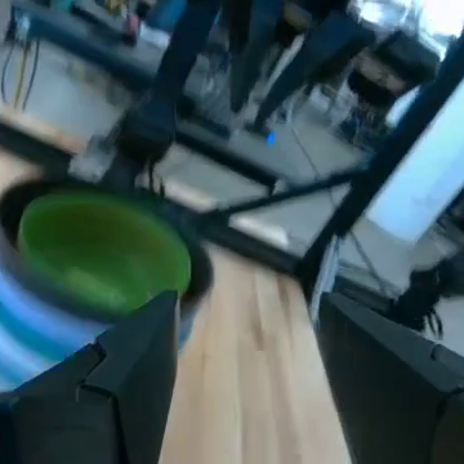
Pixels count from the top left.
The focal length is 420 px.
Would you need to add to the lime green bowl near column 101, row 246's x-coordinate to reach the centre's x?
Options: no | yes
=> yes
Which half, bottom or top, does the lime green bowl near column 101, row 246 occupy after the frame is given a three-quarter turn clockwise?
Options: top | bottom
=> bottom
